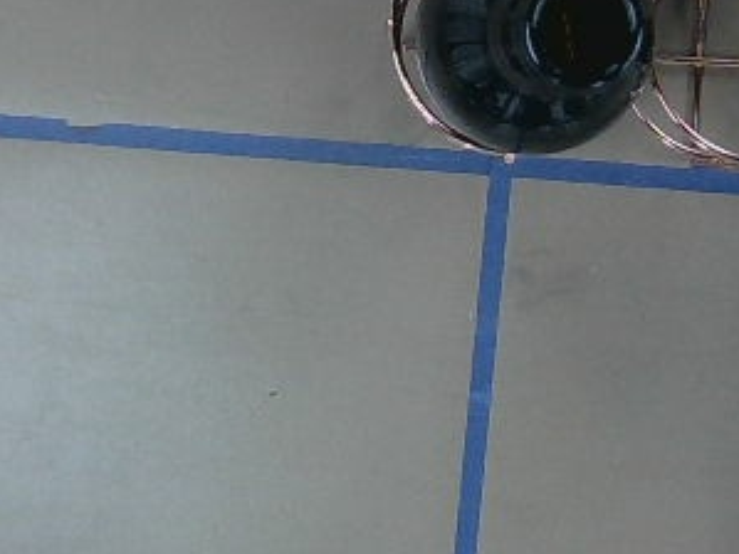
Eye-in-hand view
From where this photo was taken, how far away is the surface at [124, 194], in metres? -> about 0.507 m
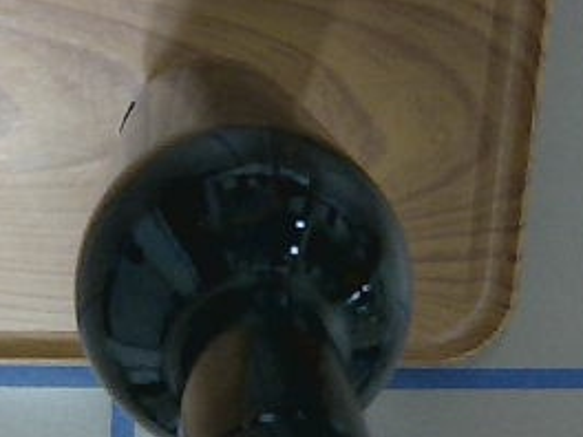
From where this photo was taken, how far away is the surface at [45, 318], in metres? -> about 0.424 m
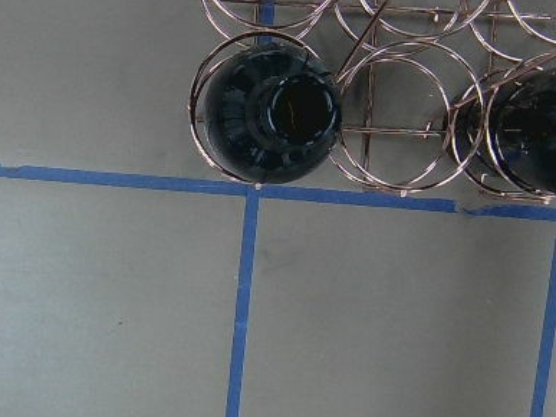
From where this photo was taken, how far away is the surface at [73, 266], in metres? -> about 0.491 m
